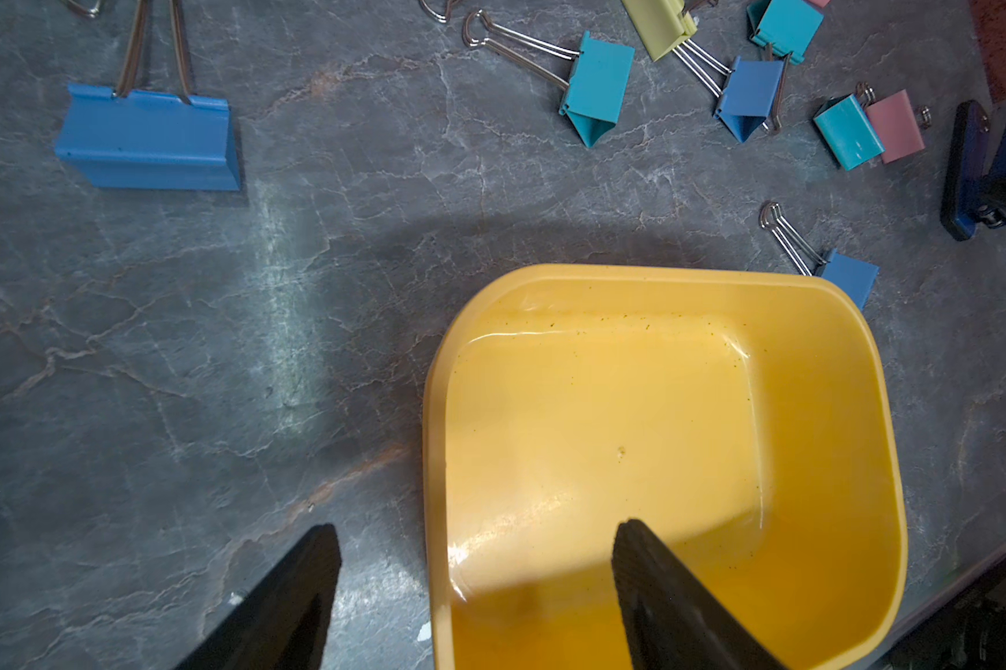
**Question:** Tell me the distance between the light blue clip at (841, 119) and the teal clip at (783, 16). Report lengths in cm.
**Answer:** About 8.7 cm

